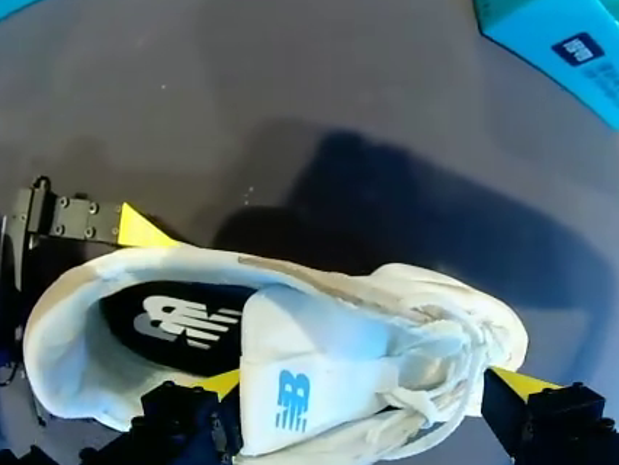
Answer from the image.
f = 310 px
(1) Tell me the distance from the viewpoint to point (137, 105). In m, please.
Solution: I'd estimate 0.181 meters.
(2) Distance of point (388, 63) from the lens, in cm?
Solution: The depth is 22.3 centimeters.
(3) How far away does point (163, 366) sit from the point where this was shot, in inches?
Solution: Estimated at 5.7 inches.
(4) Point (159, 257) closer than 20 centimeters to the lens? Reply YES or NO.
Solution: YES
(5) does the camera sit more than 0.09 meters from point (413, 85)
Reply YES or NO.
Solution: YES
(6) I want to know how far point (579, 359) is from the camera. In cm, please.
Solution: It's roughly 26.1 centimeters from the lens.
